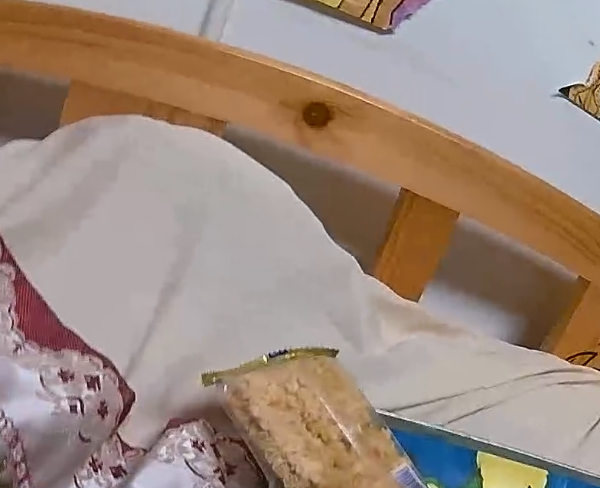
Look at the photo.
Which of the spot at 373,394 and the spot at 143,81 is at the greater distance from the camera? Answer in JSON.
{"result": "spot at 143,81"}
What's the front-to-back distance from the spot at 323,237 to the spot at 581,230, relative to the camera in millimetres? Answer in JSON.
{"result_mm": 67}
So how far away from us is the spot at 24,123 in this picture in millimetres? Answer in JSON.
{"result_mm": 391}
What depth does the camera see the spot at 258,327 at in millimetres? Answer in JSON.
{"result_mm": 326}
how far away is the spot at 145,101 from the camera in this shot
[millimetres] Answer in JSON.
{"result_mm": 392}
